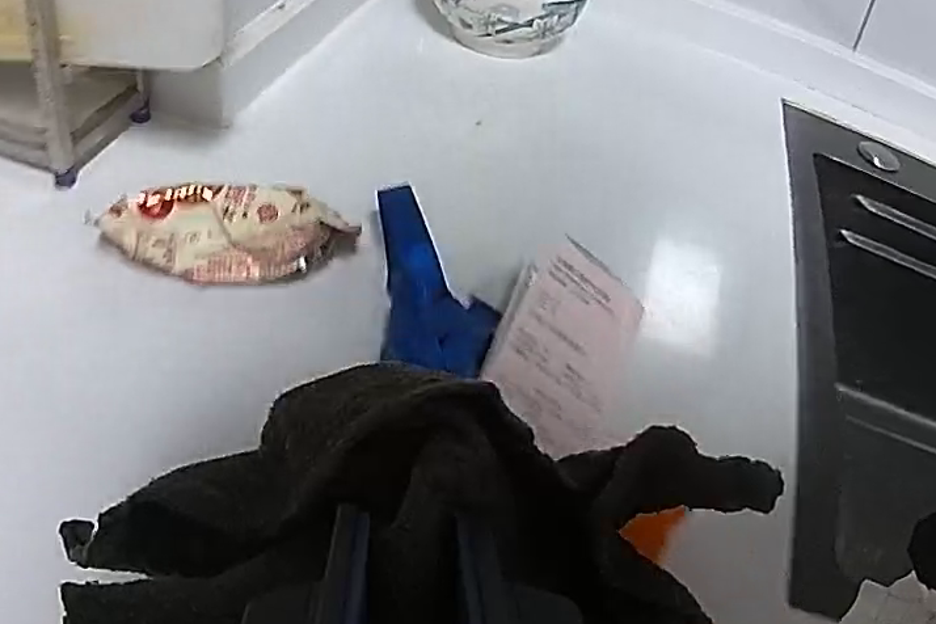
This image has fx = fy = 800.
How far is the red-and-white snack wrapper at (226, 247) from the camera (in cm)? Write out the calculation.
Real size ≈ 4.4 cm
Edges: (225, 285), (229, 183)
Apparent size = √((229 − 225)² + (285 − 183)²) = 102 px
Distance from the camera = focal length × real size / apparent size = 800 × 4.4 / 102 = 34.5 cm
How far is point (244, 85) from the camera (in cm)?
43.4
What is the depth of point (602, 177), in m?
0.443
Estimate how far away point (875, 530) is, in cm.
29.1
